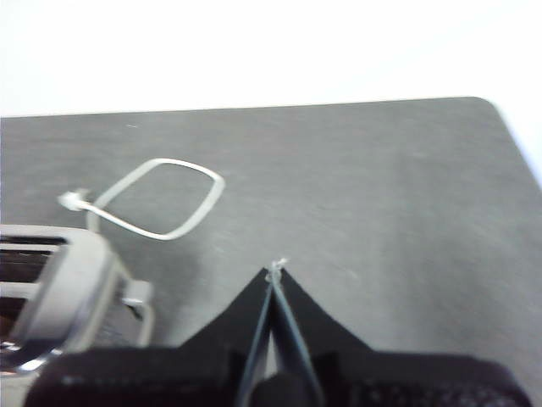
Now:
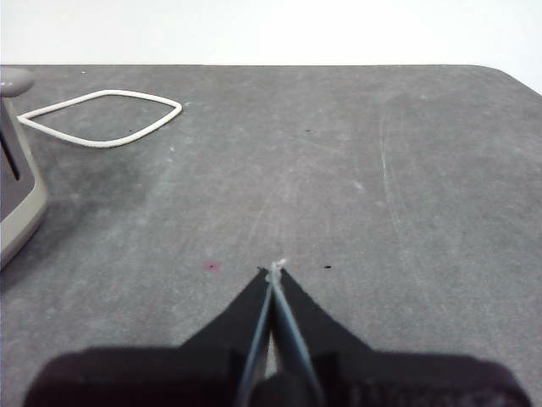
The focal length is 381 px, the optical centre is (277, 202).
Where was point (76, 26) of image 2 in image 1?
[119, 85]
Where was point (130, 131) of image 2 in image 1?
[187, 214]
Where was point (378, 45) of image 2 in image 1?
[386, 86]
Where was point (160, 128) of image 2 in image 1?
[209, 210]
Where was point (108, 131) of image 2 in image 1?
[170, 216]
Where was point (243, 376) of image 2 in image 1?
on the gripper
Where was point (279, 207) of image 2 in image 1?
hidden
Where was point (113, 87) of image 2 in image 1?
[162, 153]
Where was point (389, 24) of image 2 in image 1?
[397, 70]
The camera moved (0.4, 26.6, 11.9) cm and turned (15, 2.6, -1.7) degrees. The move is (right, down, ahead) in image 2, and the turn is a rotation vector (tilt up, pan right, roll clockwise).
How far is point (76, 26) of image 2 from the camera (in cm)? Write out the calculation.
In image 1: (119, 85)
Lens distortion: small
Corrected for the turn = (119, 85) rotated by (-15, -2.6, 1.7) degrees = (108, 182)
Parallax in y = 182 − 26 = 156 px
Pixels from centre = 182 − 202 = -20 px
Depth = (focal length × move down − pixels from centre × move ahead) / parallax = (381 × 26.6 − (-20) × 11.9) / 156 = (10134.6 − (-238)) / 156 = 10372.6 / 156 = 66.5 cm
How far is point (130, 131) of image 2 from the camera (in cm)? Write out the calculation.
In image 1: (187, 214)
Lens distortion: small
Corrected for the turn = (187, 214) rotated by (-15, -2.6, 1.7) degrees = (162, 315)
Parallax in y = 315 − 131 = 184 px
Pixels from centre = 315 − 202 = 113 px
Depth = (focal length × move down − pixels from centre × move ahead) / parallax = (381 × 26.6 − 113 × 11.9) / 184 = (10134.6 − 1344.7) / 184 = 8789.9 / 184 = 47.8 cm
